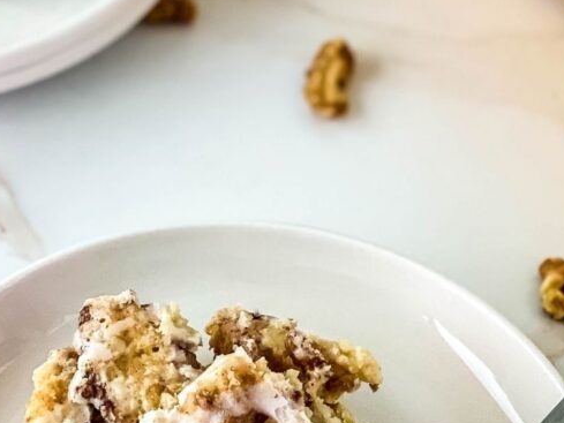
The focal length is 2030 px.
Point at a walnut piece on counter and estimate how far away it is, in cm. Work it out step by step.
Pixel: (329, 78)
Endpoints: (323, 116), (336, 39)
Size in the image = √((336 − 323)² + (116 − 39)²) = 78 px
Actual size ≈ 2.1 cm
Distance = focal length × actual size / size in the image = 2030 × 2.1 / 78 = 54.7 cm
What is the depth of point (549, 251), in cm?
51.5
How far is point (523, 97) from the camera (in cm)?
55.3
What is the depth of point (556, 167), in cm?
53.6
